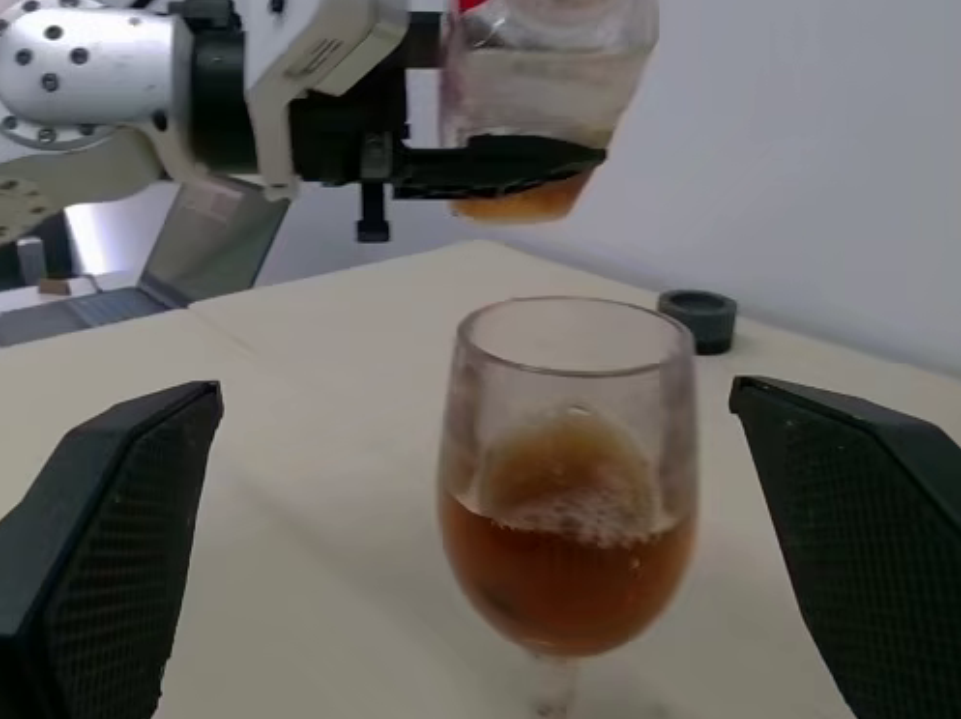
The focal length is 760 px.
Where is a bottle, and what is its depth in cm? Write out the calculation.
Pixel: (552, 41)
Edge pixels: (450, 4), (656, 9)
Apparent size = sqrt((656 - 450)^2 + (9 - 4)^2) = 206 px
True size: about 5.3 cm
Distance = focal length * true size / apparent size = 760 * 5.3 / 206 = 19.6 cm
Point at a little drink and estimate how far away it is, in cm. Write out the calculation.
Pixel: (507, 203)
Edge pixels: (466, 219), (581, 193)
Apparent size = sqrt((581 - 466)^2 + (219 - 193)^2) = 118 px
True size: about 4.0 cm
Distance = focal length * true size / apparent size = 760 * 4.0 / 118 = 25.8 cm
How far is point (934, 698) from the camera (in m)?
0.066
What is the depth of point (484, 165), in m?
0.242
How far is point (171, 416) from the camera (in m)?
0.085
